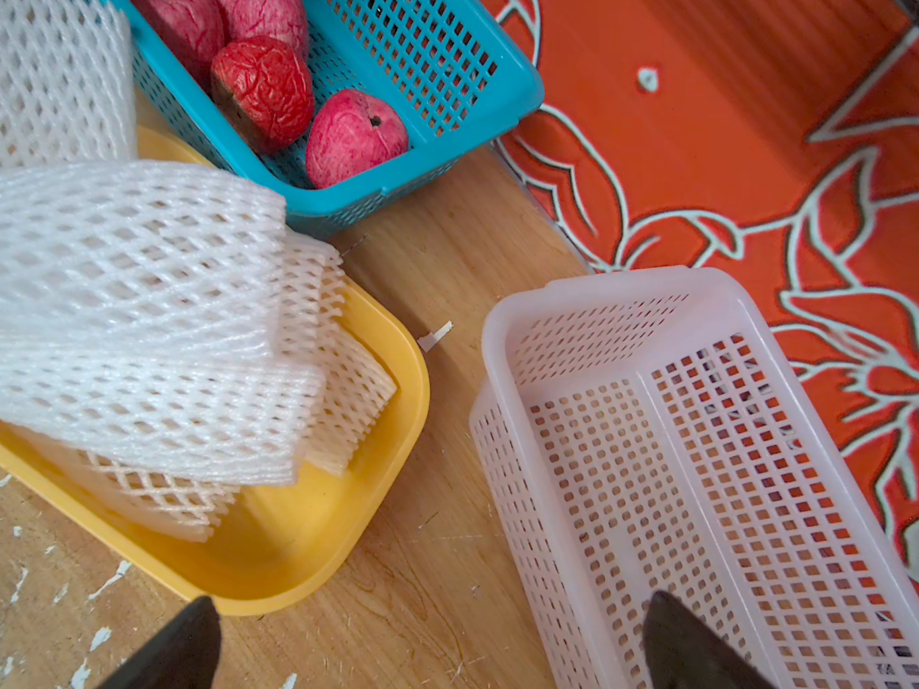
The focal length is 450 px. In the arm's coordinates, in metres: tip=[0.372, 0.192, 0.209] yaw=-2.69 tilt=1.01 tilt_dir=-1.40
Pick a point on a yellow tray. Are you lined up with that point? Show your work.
Yellow tray: at (291, 576)
Spot straight below the gripper: (295, 615)
Offset right in the image ~ -0.010 m
Offset up in the image ~ 0.015 m
Image right, in the arm's axes = (cos(yaw), sin(yaw)) = (cos(-2.69), sin(-2.69)) = (-0.900, -0.436)
Image up, in the arm's axes = (-sin(yaw), cos(yaw)) = (0.436, -0.900)
Move = offset right * image right + offset up * image up = -0.010 * (-0.900, -0.436) + 0.015 * (0.436, -0.900) = (0.016, -0.009) m
Target = tip + move = (0.372, 0.192) + (0.016, -0.009) = (0.388, 0.183) m
Distance to move = sqrt(0.016**2 + (-0.009)**2) = 0.018 m
Lined up (within 0.02 m)? 0.018 < 0.02, so yes
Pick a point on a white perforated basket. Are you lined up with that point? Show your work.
White perforated basket: at (711, 456)
Spot straight below the gripper: (295, 615)
Offset right in the image ~ 0.330 m
Offset up in the image ~ 0.118 m
Image right, in the arm's axes = (cos(yaw), sin(yaw)) = (cos(-2.69), sin(-2.69)) = (-0.900, -0.436)
Image up, in the arm's axes = (-sin(yaw), cos(yaw)) = (0.436, -0.900)
Move = offset right * image right + offset up * image up = 0.330 * (-0.900, -0.436) + 0.118 * (0.436, -0.900) = (-0.246, -0.250) m
Target = tip + move = (0.372, 0.192) + (-0.246, -0.250) = (0.126, -0.058) m
Distance to move = sqrt((-0.246)**2 + (-0.250)**2) = 0.351 m
Lined up (within 0.02 m)? 0.351 >= 0.02, so no
